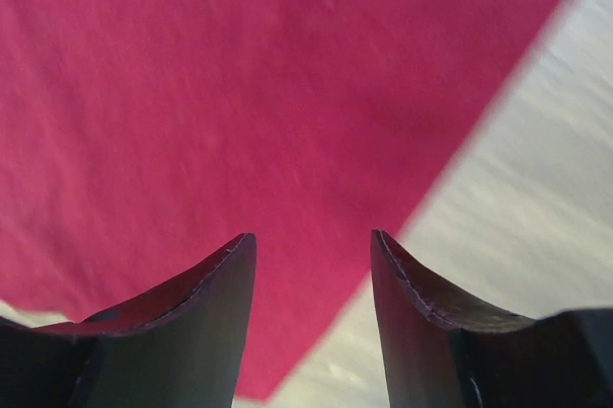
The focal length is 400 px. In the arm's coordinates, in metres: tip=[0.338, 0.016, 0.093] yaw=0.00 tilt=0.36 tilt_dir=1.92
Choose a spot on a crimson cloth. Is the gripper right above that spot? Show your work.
Crimson cloth: at (201, 94)
Going straight down, the gripper lands at: (332, 162)
Offset right in the picture ≈ -0.064 m
Offset up in the picture ≈ 0.034 m
Picture right, in the arm's axes = (cos(yaw), sin(yaw)) = (cos(0.00), sin(0.00)) = (1.000, 0.000)
Picture up, in the arm's axes = (-sin(yaw), cos(yaw)) = (0.000, 1.000)
Move = offset right × picture right + offset up × picture up = -0.064 × (1.000, 0.000) + 0.034 × (0.000, 1.000) = (-0.064, 0.034) m
Goal = tip + move = (0.338, 0.016) + (-0.064, 0.034) = (0.274, 0.050) m
Distance to move = √((-0.064)² + 0.034²) = 0.072 m
Lined up (within 0.02 m)? 0.072 ≥ 0.02, so no
